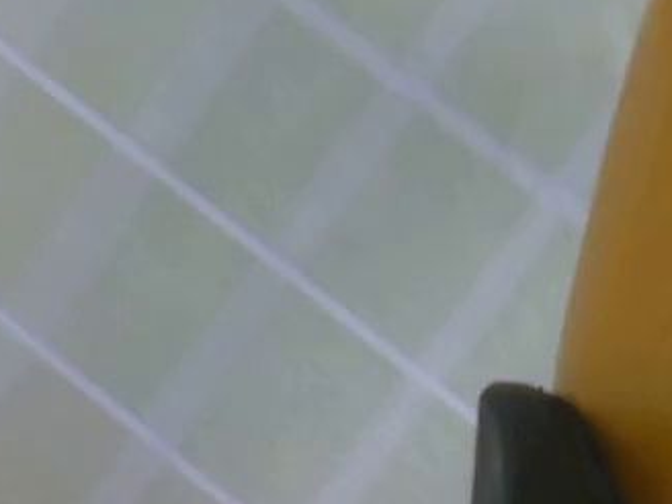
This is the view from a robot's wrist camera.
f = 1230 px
Give the depth of pixel column 220, row 253 relative to the camera. (Unit: metres)
Answer: 0.282 m.
Work out how far pixel column 220, row 253 is from pixel column 283, row 19. (Unit: metres)
Answer: 0.055 m.
From where this photo was taken, how far away is pixel column 351, row 156? (Unit: metres)
Answer: 0.276 m.
depth of pixel column 115, row 111
(Unit: metres)
Answer: 0.286 m.
From where this photo was taken, how far away is pixel column 216, row 400? (Unit: metres)
Answer: 0.283 m.
Depth reading at pixel column 197, row 78? (Unit: metres)
Answer: 0.283 m.
